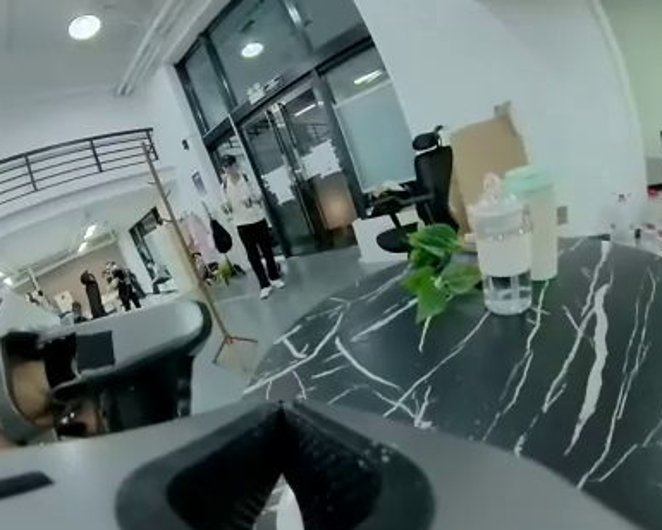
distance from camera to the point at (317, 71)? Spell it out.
three hundred three centimetres
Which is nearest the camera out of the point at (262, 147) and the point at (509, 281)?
the point at (509, 281)
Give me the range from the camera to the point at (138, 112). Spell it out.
three hundred ninety-four centimetres
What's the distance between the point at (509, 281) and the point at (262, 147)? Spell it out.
four hundred six centimetres
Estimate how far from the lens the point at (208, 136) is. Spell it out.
three hundred ninety-six centimetres
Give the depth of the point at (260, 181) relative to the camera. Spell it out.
three hundred ninety-five centimetres
